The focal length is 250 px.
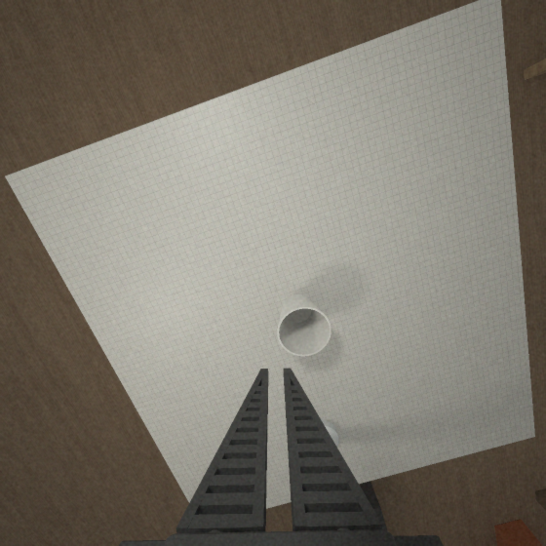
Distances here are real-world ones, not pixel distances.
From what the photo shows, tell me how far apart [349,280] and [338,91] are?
12.91 inches

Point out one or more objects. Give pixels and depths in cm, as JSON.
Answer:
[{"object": "cup", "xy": [302, 327], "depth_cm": 50.2}]

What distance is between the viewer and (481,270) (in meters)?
0.503

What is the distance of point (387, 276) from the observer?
0.502m

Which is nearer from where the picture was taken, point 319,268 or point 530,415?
point 319,268

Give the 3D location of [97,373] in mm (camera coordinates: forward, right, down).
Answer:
(1477, -1022, 586)

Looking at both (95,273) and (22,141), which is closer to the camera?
(95,273)

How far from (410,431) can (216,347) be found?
1.631 ft

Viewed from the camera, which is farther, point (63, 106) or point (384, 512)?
point (384, 512)

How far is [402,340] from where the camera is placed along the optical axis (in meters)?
0.538

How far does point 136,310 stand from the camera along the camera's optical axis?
0.508 meters

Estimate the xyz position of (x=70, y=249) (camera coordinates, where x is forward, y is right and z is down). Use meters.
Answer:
(0.475, -0.378, -0.045)

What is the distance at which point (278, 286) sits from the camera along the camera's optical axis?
1.646ft

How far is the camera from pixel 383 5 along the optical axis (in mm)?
1068

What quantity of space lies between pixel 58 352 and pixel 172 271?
1.460 metres

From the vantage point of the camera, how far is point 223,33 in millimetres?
1080

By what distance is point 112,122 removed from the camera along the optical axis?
3.787 ft

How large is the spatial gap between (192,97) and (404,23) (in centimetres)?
96.3
